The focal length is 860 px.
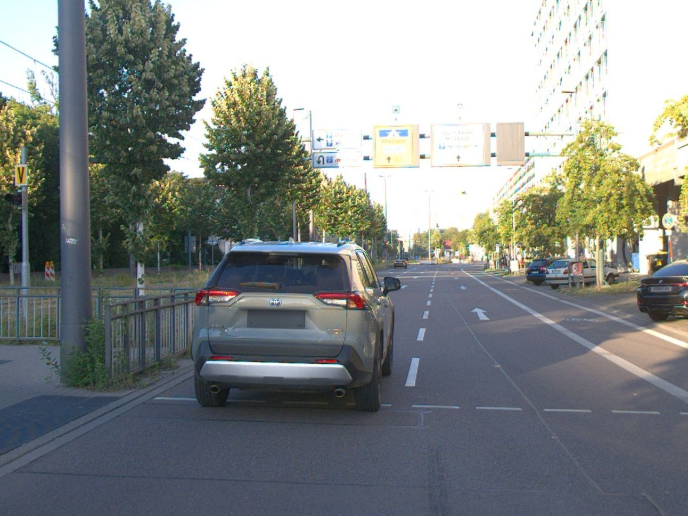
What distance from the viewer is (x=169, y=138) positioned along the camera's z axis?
17042 mm

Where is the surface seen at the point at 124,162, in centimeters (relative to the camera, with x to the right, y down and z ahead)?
(-435, -181, 1725)

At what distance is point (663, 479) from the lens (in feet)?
20.6

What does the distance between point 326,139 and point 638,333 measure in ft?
78.3

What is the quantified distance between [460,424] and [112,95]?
11.2 m

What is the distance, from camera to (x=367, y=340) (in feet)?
25.0

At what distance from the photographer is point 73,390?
32.7ft

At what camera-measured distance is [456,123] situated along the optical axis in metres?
40.1

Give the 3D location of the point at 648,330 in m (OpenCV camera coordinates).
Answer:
(7.00, 1.58, 19.50)

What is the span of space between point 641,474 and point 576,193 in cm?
3081

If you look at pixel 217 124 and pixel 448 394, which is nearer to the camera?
pixel 448 394

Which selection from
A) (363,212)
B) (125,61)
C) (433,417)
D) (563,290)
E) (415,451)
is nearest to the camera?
(415,451)

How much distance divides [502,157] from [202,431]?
33.4 m

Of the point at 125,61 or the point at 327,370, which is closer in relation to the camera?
the point at 327,370

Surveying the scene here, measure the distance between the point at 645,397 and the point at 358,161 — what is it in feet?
101

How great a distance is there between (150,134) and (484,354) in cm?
762

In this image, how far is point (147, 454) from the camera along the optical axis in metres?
7.05

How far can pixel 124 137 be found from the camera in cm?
1739

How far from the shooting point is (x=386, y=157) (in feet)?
132

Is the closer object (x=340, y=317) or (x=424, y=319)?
(x=340, y=317)

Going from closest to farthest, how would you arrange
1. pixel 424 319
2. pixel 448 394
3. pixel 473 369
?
pixel 448 394 < pixel 473 369 < pixel 424 319

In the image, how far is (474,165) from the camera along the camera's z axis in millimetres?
39753

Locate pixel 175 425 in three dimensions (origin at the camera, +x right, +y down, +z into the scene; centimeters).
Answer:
(-161, 153, 835)
